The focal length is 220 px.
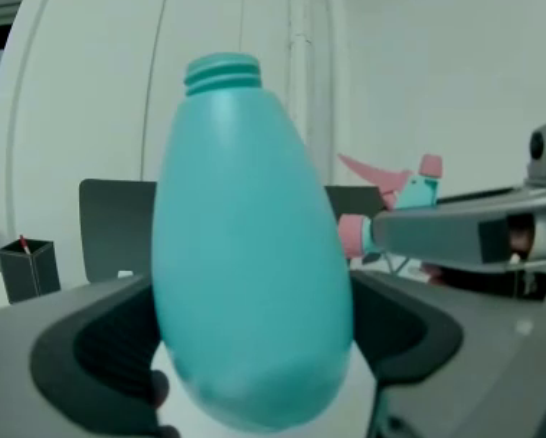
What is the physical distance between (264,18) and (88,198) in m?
0.860

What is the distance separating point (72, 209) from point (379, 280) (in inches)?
30.66

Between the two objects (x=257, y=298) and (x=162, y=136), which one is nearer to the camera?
(x=257, y=298)

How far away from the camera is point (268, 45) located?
647 mm

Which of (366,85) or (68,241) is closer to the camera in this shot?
(68,241)

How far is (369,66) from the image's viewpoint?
2.692ft

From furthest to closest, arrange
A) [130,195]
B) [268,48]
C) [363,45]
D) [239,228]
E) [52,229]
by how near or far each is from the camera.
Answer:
1. [363,45]
2. [268,48]
3. [52,229]
4. [130,195]
5. [239,228]

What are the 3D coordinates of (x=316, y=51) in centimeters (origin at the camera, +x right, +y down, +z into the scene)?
(19.9, -68.1, 72.3)

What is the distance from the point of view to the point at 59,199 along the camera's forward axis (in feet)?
1.599

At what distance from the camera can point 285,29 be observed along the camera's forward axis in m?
0.656

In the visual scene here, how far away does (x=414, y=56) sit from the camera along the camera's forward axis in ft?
2.077

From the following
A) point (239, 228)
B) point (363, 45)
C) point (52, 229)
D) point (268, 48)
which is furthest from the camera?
point (363, 45)

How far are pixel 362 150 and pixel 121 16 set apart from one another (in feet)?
3.480

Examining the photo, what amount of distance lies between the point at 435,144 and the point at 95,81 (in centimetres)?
115.7

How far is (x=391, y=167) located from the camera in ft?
2.706

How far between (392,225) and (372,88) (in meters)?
1.004

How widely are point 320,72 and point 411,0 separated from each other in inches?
21.38

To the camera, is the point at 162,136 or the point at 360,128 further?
the point at 360,128

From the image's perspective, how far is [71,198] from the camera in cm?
50.4

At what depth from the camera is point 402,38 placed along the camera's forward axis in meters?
0.647

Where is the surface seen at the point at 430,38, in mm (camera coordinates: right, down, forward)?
(631, -637, 553)

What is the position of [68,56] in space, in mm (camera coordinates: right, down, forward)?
(-637, -468, 374)

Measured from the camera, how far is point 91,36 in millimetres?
386
